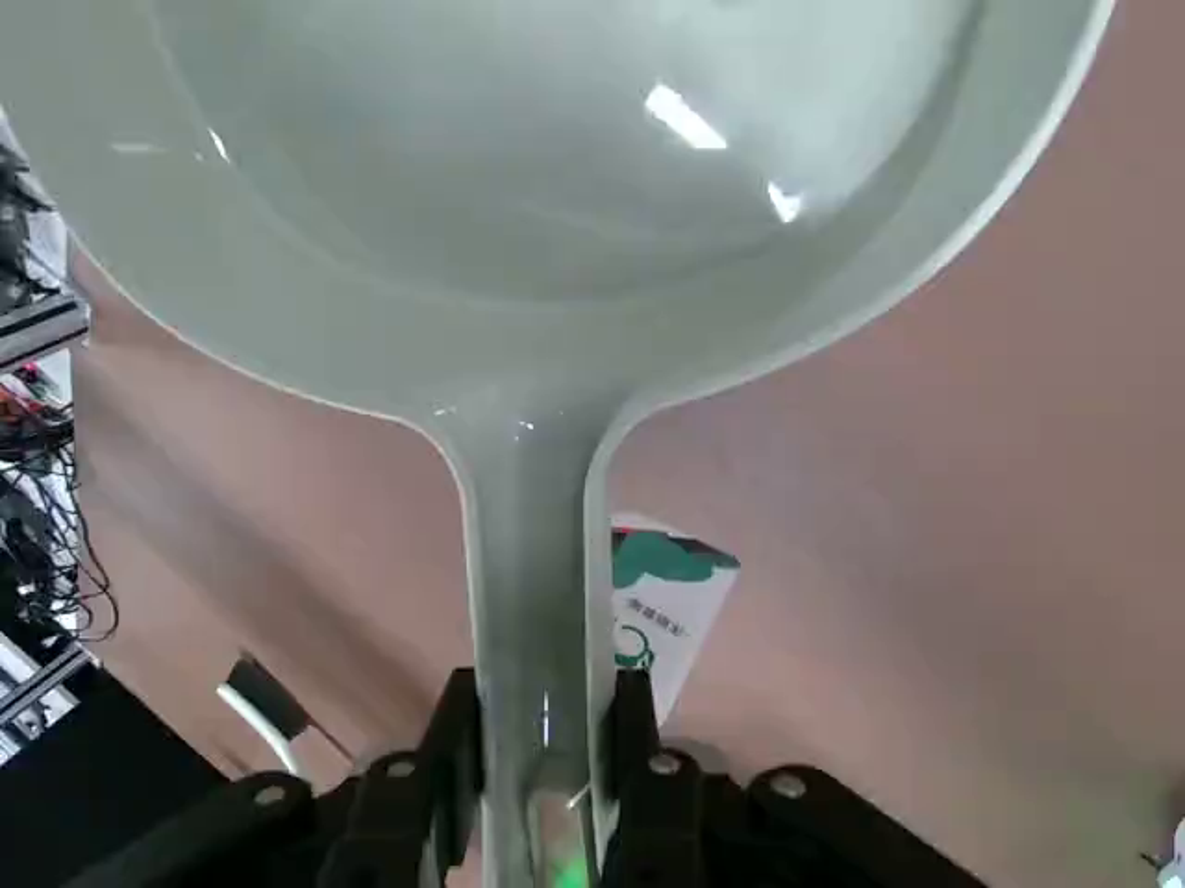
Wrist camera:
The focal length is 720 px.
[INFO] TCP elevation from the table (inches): 11
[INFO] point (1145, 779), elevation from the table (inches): 0
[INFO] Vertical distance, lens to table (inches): 14
